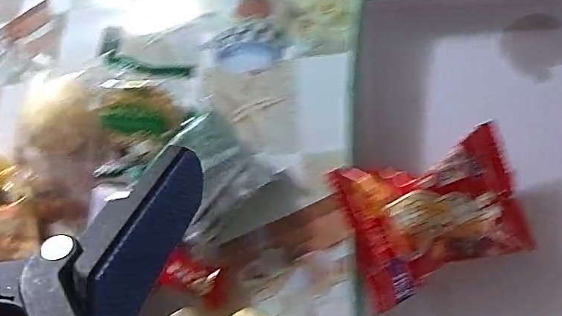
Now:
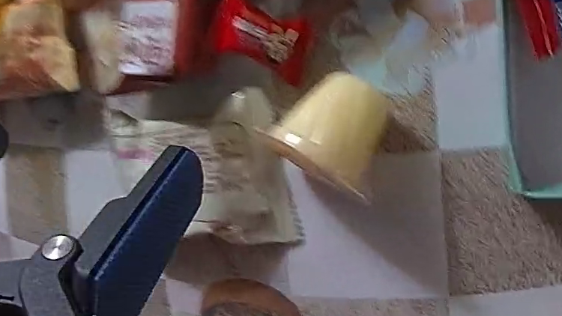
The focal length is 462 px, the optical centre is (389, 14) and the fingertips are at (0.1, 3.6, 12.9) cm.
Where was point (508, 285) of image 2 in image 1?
out of view
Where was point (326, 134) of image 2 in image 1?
out of view
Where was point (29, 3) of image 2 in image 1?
[9, 212]
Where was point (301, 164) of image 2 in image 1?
out of view
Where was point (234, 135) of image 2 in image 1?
out of view
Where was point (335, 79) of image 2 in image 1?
[241, 314]
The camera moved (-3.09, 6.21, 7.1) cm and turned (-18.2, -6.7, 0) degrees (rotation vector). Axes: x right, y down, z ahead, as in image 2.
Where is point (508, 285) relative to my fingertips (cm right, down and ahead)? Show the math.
In image 1: out of view, so can't triangulate
Depth by eye ≈ 15.8 cm
Right of the camera ≈ 4.8 cm
Down from the camera ≈ 10.9 cm
Offset = (right, down, depth) - fingertips = (4.8, 10.9, 15.8) - (0.1, 3.6, 12.9) = (4.7, 7.3, 2.9) cm
Would the fingertips close on that exact spot? no
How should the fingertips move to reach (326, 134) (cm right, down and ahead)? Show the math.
In image 1: out of view, so can't triangulate
Depth by eye ≈ 15.1 cm
Right of the camera = (x - centre x) · depth / focal length = (326 - 389) · 15.1 / 462 = -2.1 cm
Down from the camera = (y - centre y) · depth / focal length = (134 - 14) · 15.1 / 462 = 3.9 cm
Offset = (right, down, depth) - fingertips = (-2.1, 3.9, 15.1) - (0.1, 3.6, 12.9) = (-2.2, 0.3, 2.2) cm
Would the fingertips close on that exact spot? no
